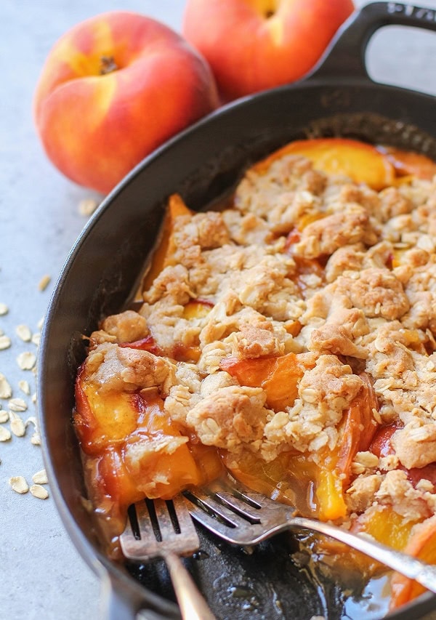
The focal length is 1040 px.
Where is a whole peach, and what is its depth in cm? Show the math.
Location: (117, 95)
Edge pixels: (47, 152), (185, 41)
Apparent span = sqrt((185 - 47)^2 + (152 - 41)^2) = 177 px
Real span: about 7.1 cm
Depth = focal length * real span / apparent span = 1040 * 7.1 / 177 = 41.7 cm
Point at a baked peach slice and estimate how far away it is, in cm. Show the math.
Location: (341, 160)
Edge pixels: (259, 163), (394, 168)
Apparent span = sqrt((394 - 259)^2 + (168 - 163)^2) = 135 px
Real span: about 5.6 cm
Depth = focal length * real span / apparent span = 1040 * 5.6 / 135 = 43.1 cm
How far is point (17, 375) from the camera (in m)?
0.394
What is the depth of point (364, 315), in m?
0.370
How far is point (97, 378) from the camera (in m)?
0.349
